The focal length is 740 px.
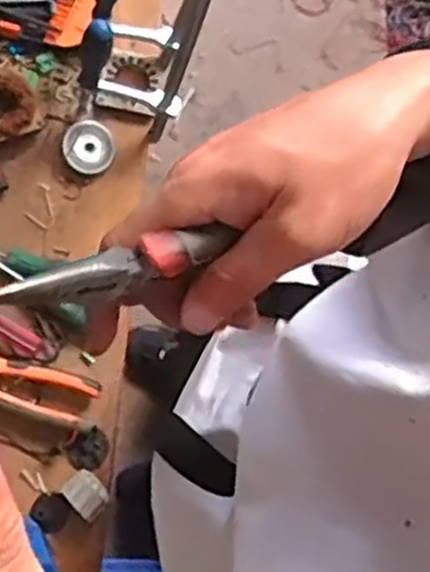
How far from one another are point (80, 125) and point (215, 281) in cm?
60.5

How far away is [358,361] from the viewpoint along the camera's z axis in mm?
421

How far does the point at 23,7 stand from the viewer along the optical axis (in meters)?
0.846

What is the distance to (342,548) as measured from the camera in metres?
0.400

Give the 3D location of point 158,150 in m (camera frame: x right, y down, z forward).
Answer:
(-0.121, -0.292, 1.577)

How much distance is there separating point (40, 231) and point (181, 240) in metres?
0.578

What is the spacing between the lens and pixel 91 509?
74.9cm

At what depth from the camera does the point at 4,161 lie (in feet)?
2.696

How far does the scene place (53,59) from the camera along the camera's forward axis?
2.803 ft

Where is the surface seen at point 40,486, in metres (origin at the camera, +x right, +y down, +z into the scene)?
(-0.179, 0.200, 0.779)

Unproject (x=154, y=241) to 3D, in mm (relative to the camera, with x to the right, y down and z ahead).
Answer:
(-22, -17, 269)

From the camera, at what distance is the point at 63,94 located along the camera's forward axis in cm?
85.7

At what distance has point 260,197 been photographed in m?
0.274

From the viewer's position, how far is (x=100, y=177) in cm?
86.6
